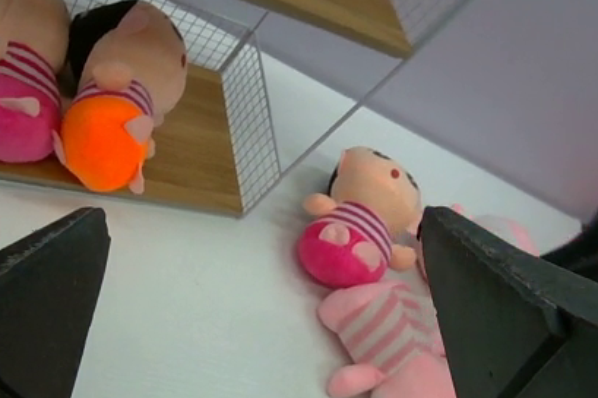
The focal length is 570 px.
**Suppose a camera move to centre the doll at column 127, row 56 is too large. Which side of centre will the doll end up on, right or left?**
right

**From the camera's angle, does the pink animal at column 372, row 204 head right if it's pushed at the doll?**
no

